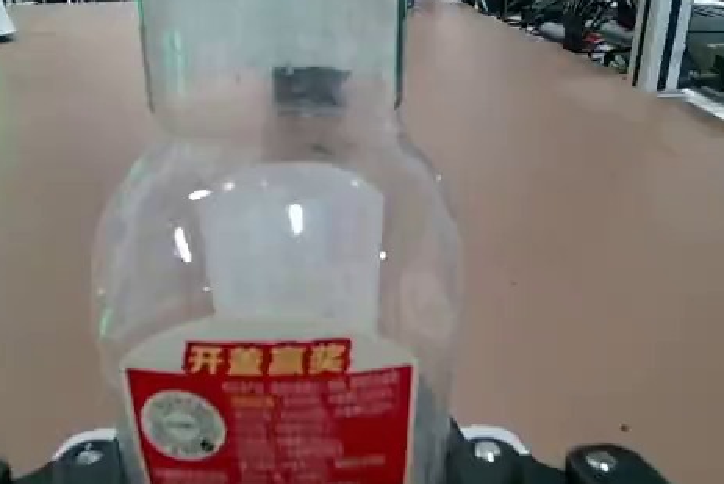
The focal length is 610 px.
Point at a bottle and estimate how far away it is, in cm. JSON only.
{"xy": [277, 246], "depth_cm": 9.7}
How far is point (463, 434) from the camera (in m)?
0.122
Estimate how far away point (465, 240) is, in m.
0.376
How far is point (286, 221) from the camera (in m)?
0.098
